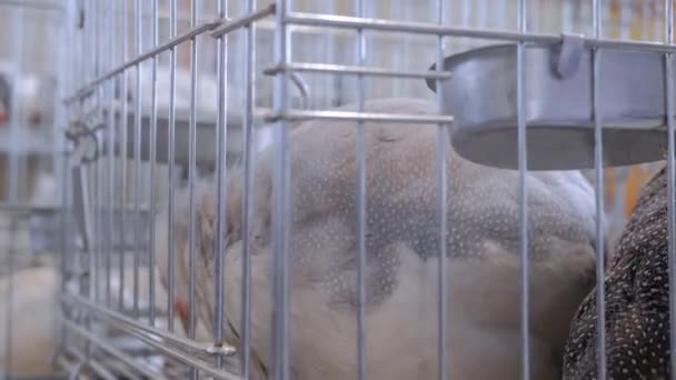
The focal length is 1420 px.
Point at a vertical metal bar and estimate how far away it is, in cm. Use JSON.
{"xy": [65, 231], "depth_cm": 123.9}
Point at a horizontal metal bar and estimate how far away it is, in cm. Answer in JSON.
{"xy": [357, 117], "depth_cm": 64.8}
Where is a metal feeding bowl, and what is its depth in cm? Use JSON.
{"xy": [556, 106], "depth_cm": 69.0}
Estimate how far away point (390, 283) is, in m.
0.76
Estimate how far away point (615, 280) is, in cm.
75.4
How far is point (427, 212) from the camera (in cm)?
77.3
